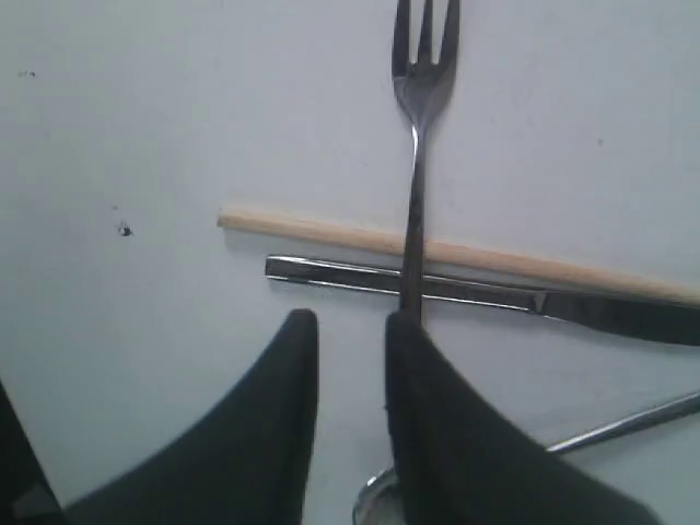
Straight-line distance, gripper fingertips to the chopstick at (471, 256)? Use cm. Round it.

12

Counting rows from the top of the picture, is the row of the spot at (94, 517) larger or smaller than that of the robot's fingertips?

larger

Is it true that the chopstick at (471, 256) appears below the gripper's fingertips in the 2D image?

no

